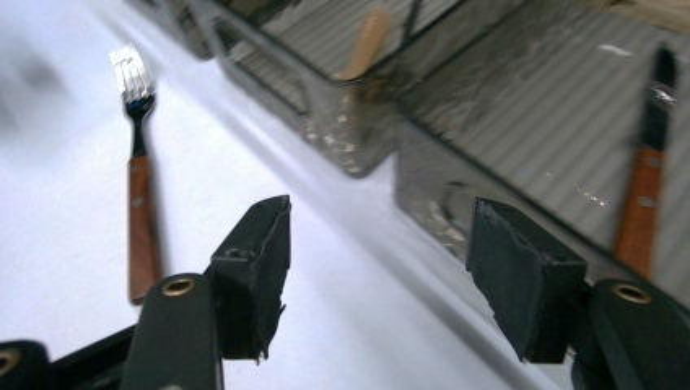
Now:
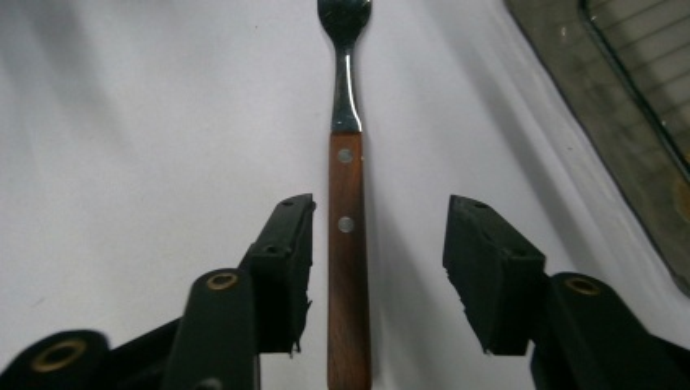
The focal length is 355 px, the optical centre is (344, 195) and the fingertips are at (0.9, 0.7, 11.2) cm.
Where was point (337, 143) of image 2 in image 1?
[131, 163]
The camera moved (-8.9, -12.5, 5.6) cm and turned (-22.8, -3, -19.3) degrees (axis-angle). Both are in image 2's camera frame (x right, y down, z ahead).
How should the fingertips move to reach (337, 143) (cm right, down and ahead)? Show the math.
Match in image 1: (131, 163)
Lens distortion: small
Without the rotation = (131, 163) rotated by (22.8, 3, 19.3) degrees = (173, -68)
Parallax in y = -68 − 143 = -211 px
Pixels from centre = -68 − 195 = -263 px
Depth = (focal length × move down − pixels from centre × move ahead) / parallax = (355 × (-12.5) − (-263) × 5.6) / (-211) = (-4437.5 − (-1472.8)) / (-211) = -2964.7 / (-211) = 14.1 cm
Right of the camera = (x − centre x) × depth / focal length = (337 − 344) × 14.1 / 355 = -0.3 cm
Down from the camera = (y − centre y) × depth / focal length = (143 − 195) × 14.1 / 355 = -2.1 cm
Offset = (right, down, depth) − fingertips = (-0.3, -2.1, 14.1) − (0.9, 0.7, 11.2) = (-1.2, -2.8, 2.9) cm
If I closed now, would that point be between the fingertips? no
